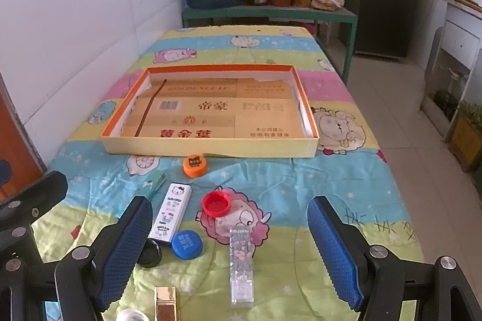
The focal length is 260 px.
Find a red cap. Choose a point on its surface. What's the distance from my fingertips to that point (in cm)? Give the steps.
Where the fingertips would meet: pixel (234, 202), depth ~ 12.9 cm
Red cap: pixel (217, 204), depth ~ 28.5 cm
Forward = object depth - fingertip depth = 28.5 - 12.9 = 15.6 cm
Right of the fingertips ~ -1.8 cm
Down from the fingertips ~ 4.6 cm
Straight-line distance = sqrt(forward**2 + right**2 + down**2) = sqrt(15.6**2 + (-1.8)**2 + 4.6**2) = 16.4 cm
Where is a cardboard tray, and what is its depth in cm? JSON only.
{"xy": [210, 152], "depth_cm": 33.8}
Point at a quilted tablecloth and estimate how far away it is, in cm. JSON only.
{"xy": [320, 180], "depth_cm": 30.6}
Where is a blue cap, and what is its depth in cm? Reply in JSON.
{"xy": [187, 245], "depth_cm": 23.1}
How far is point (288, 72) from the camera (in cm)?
49.6
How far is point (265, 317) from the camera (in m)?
0.181
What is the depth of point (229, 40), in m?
0.729
